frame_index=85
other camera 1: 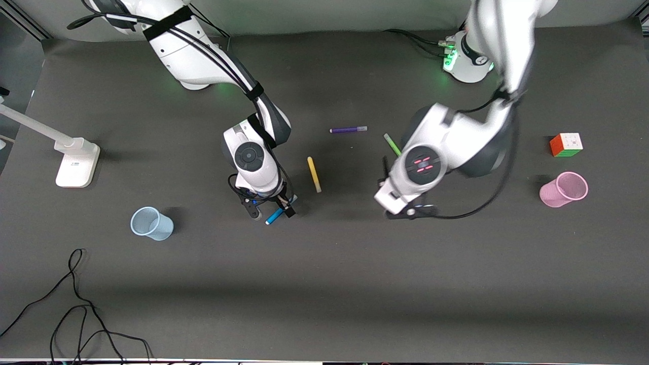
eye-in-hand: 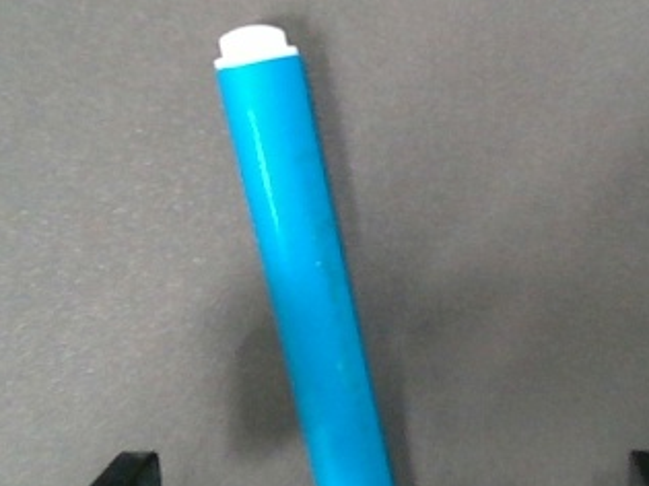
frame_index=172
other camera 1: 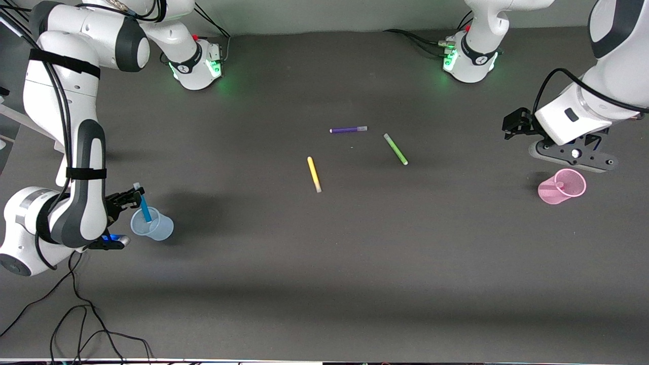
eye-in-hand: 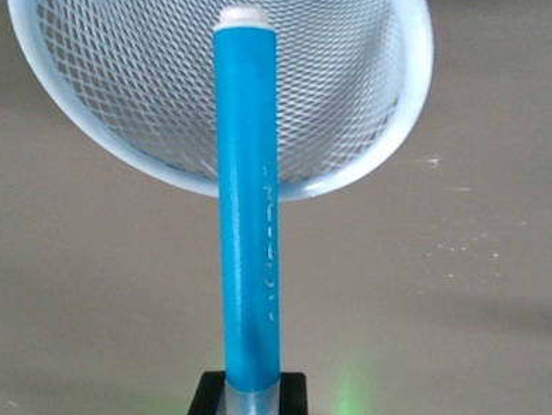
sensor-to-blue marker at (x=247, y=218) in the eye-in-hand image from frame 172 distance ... 0.135 m.
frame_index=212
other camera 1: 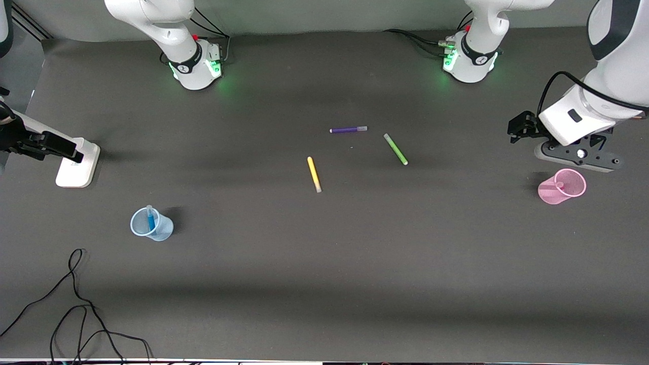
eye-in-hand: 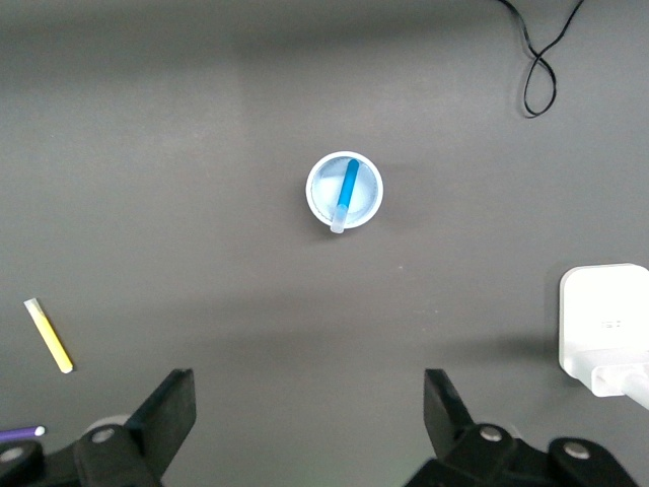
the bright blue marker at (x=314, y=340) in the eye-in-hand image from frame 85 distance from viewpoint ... 0.152 m.
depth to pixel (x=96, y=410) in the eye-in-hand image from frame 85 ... 0.178 m.
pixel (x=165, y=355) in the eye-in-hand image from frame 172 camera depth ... 0.517 m.
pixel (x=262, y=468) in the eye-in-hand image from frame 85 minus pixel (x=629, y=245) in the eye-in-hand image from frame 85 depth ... 0.024 m.
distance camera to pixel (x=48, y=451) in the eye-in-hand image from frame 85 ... 0.182 m.
